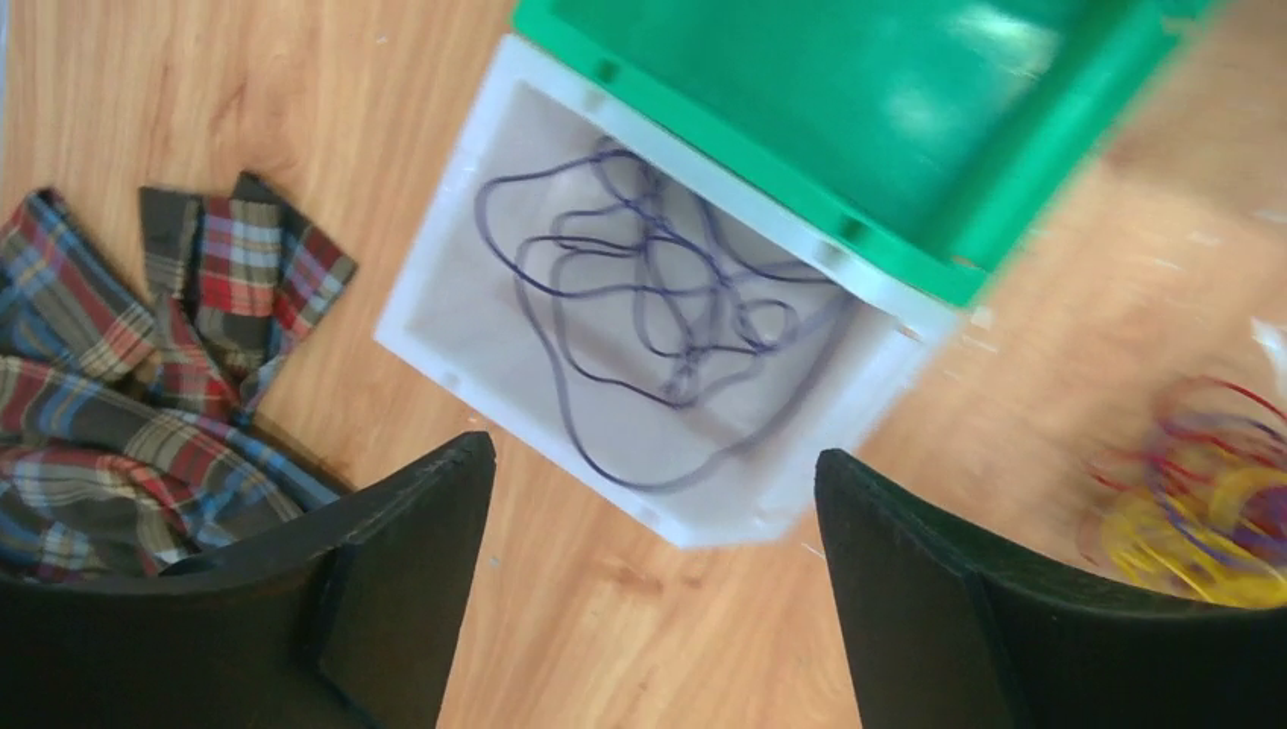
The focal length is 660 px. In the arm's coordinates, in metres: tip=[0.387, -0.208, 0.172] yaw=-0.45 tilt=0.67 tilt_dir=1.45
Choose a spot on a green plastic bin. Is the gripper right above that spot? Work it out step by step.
Green plastic bin: at (909, 114)
Where the gripper would land: (741, 333)
Gap right in the image: about 0.061 m
Gap up in the image: about 0.090 m
Image right, in the arm's axes = (cos(yaw), sin(yaw)) = (cos(-0.45), sin(-0.45)) = (0.900, -0.435)
Image up, in the arm's axes = (-sin(yaw), cos(yaw)) = (0.435, 0.900)
Move = gap right * image right + gap up * image up = 0.061 * (0.900, -0.435) + 0.090 * (0.435, 0.900) = (0.094, 0.054) m
Target = tip + move = (0.387, -0.208) + (0.094, 0.054) = (0.481, -0.154) m
Length of the move = sqrt(0.094^2 + 0.054^2) = 0.108 m
Lined up (within 0.02 m)? 0.108 >= 0.02, so no
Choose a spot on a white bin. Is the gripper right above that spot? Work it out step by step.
White bin: at (453, 327)
Where the gripper would land: (741, 333)
Gap right in the image: about -0.105 m
Gap up in the image: about 0.007 m
Image right, in the arm's axes = (cos(yaw), sin(yaw)) = (cos(-0.45), sin(-0.45)) = (0.900, -0.435)
Image up, in the arm's axes = (-sin(yaw), cos(yaw)) = (0.435, 0.900)
Move = gap right * image right + gap up * image up = -0.105 * (0.900, -0.435) + 0.007 * (0.435, 0.900) = (-0.091, 0.052) m
Target = tip + move = (0.387, -0.208) + (-0.091, 0.052) = (0.296, -0.156) m
Length of the move = sqrt((-0.091)^2 + 0.052^2) = 0.105 m
Lined up (within 0.02 m)? 0.105 >= 0.02, so no
